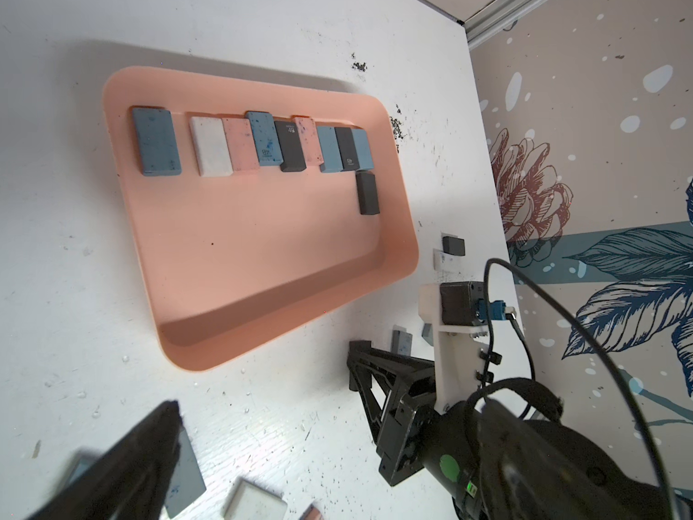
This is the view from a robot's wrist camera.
Relative to the jaws and in their own frame, the blue eraser located at 270,157 is 5.1 cm left, 2.5 cm up and 21.6 cm forward.
For alignment with the pink eraser located at 236,126, the direction of travel is left.
The move that takes the tool tip to the blue-stained grey eraser located at 154,126, in its own frame, is 12.5 cm left, 5.6 cm up and 17.1 cm forward.
For the arm to point straight at the pink eraser located at 236,126, its up/down shift in the gripper's own frame is 5.0 cm up.
